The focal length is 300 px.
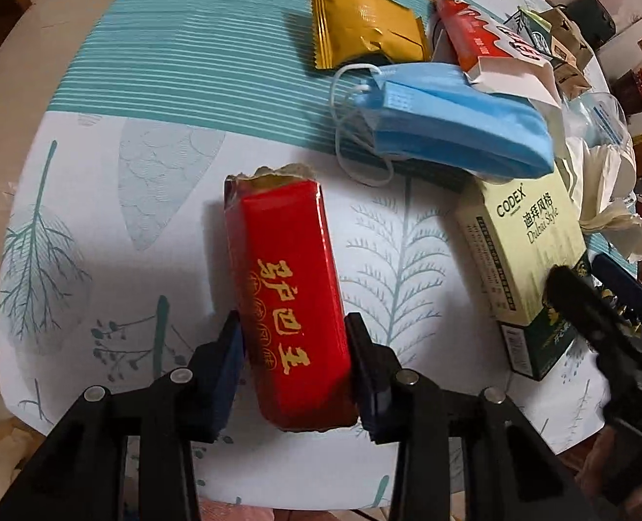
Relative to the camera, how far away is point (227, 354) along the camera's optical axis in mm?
88

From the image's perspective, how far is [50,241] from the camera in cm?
10.2

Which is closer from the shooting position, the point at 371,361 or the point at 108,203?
the point at 371,361

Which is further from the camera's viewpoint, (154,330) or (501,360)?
(501,360)

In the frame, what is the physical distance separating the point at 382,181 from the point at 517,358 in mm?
134

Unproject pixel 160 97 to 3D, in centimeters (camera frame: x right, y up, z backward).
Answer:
(-7.8, 8.0, -11.7)

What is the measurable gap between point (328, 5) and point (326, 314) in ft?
0.523

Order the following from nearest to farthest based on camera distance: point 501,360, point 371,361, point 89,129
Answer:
point 371,361, point 89,129, point 501,360

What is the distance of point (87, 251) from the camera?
107 mm

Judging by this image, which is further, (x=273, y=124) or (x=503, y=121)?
(x=273, y=124)

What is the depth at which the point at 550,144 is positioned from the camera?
9.7 centimetres

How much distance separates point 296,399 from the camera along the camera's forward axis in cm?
8.9

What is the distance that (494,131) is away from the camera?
0.098m

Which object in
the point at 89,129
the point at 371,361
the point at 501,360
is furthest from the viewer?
the point at 501,360

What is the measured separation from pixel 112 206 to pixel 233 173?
0.194 feet

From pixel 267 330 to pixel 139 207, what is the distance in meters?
0.080

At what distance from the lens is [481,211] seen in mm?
131

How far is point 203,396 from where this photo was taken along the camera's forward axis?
0.070 meters

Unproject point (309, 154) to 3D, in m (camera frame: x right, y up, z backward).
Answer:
(-0.005, 0.048, -0.133)

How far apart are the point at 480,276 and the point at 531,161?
0.072 m

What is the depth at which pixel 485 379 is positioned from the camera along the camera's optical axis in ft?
0.497

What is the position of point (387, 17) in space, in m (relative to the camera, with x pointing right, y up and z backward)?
(0.041, 0.135, -0.126)

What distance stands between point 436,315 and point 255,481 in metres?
0.124
